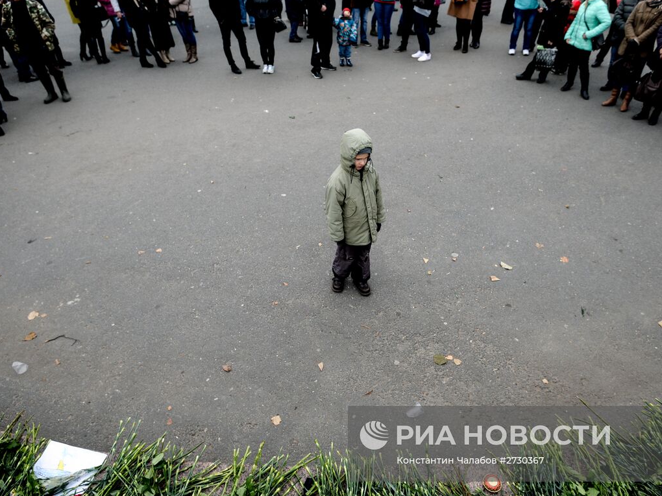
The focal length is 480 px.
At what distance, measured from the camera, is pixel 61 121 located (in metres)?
8.51

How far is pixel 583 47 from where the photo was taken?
801 centimetres

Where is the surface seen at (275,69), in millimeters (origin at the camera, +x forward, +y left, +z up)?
(10407, 1177, 3855)

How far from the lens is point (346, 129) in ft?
25.4

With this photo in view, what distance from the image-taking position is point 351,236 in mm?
4425

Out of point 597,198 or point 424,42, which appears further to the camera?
point 424,42

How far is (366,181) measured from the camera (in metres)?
4.24

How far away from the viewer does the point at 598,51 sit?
10.3 m

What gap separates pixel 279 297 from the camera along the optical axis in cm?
488

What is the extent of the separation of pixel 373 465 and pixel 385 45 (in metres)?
10.2

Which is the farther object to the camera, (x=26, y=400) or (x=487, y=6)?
(x=487, y=6)

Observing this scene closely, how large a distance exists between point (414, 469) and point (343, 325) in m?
1.58

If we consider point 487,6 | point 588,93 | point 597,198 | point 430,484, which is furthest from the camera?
point 487,6

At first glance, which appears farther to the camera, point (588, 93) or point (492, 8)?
point (492, 8)

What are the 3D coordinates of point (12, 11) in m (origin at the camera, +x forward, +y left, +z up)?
(8.12, 5.23, 3.90)

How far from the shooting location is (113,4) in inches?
412

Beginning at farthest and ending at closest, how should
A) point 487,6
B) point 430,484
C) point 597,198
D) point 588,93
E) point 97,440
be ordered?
point 487,6
point 588,93
point 597,198
point 97,440
point 430,484

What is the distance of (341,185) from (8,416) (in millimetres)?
3261

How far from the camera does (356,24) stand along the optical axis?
33.2 feet

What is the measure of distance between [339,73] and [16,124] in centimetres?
597

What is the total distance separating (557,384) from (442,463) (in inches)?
49.2

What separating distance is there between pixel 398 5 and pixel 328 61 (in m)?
6.45

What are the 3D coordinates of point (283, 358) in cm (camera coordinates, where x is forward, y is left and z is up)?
(429, 41, -98)
